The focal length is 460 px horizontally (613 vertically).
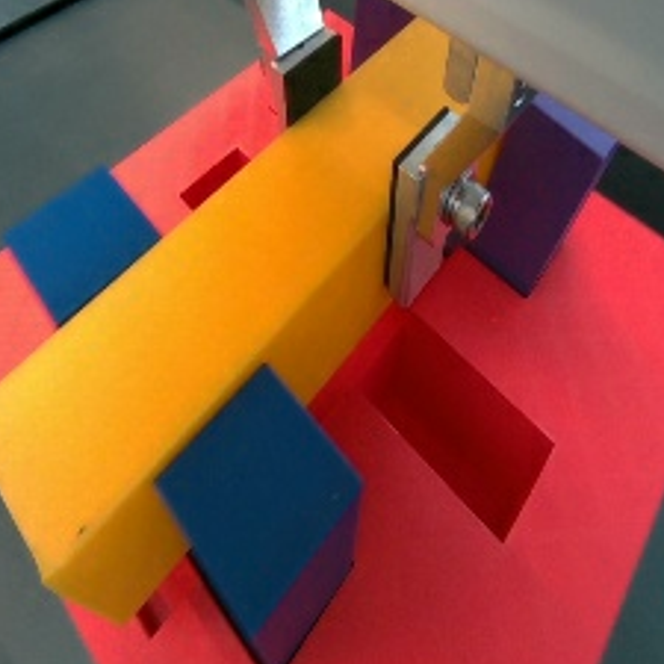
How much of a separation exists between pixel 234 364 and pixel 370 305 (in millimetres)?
53

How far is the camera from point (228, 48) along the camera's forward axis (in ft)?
1.123

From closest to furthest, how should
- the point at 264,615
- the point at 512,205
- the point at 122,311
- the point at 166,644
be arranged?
the point at 264,615 → the point at 122,311 → the point at 166,644 → the point at 512,205

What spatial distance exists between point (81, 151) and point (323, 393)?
225 mm

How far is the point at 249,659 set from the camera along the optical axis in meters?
0.126

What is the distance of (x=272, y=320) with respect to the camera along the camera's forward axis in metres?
0.102

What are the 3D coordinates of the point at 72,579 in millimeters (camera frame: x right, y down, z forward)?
(-48, 34, 84)

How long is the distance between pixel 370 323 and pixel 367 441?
0.101 feet

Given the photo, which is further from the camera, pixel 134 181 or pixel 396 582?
pixel 134 181

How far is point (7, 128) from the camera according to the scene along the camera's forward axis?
0.301 meters

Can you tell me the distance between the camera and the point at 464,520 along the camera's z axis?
0.143 m

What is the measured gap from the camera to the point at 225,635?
0.421 feet

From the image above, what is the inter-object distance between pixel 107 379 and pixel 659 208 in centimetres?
27.7

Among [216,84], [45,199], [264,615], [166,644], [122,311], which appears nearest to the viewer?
[264,615]

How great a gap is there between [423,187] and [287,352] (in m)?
0.043

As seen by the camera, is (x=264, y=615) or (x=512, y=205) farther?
(x=512, y=205)

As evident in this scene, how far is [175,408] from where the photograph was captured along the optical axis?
0.092 meters

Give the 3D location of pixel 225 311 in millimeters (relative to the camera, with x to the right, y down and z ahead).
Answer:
(-23, -3, 102)

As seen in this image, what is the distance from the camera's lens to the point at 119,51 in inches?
13.34

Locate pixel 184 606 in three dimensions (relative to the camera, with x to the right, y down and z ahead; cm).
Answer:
(-4.2, 5.8, 13.1)

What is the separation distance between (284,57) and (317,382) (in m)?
0.068

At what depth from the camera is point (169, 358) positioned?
0.097m

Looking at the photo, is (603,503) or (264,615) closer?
(264,615)
